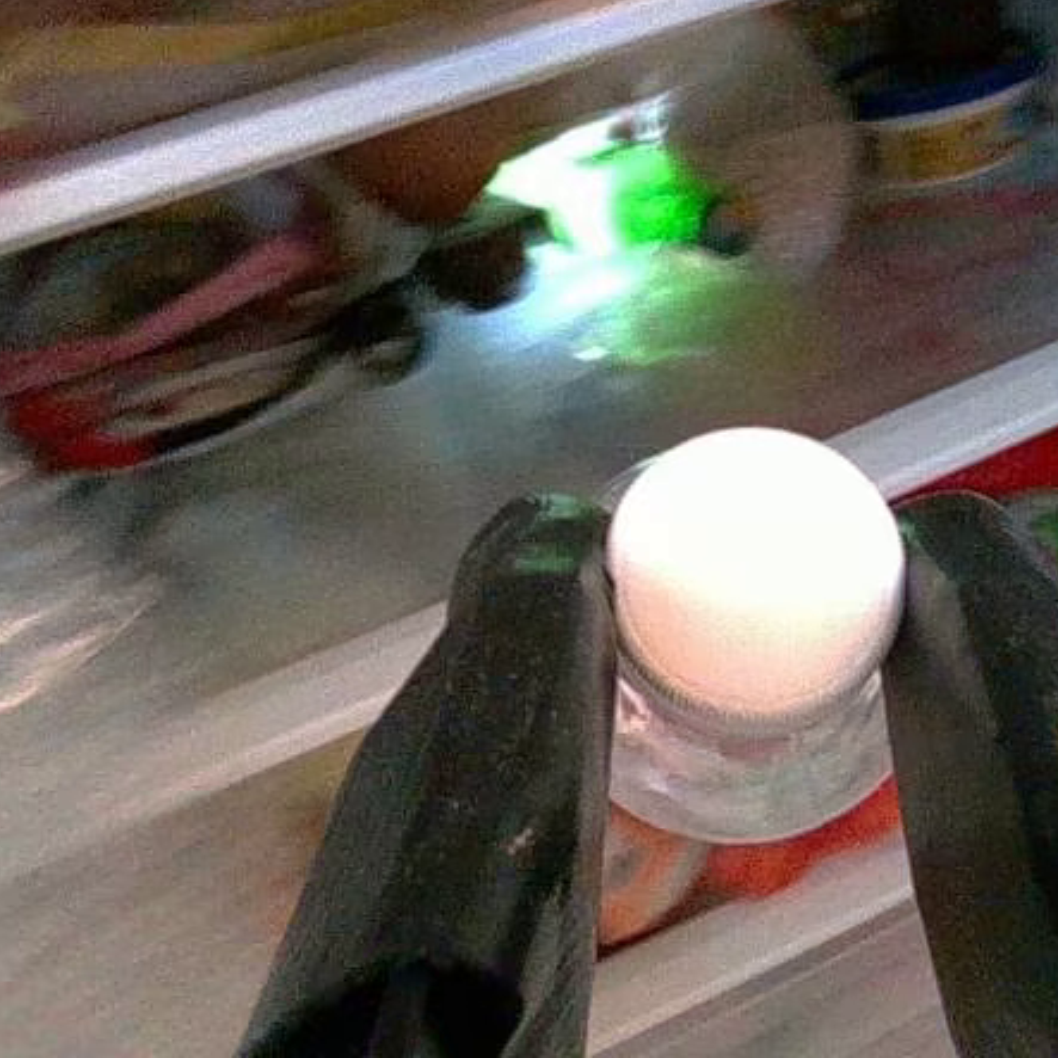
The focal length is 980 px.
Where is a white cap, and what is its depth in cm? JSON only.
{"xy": [755, 545], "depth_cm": 8.8}
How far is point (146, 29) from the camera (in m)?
0.167
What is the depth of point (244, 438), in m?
0.473
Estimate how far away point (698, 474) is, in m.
0.093
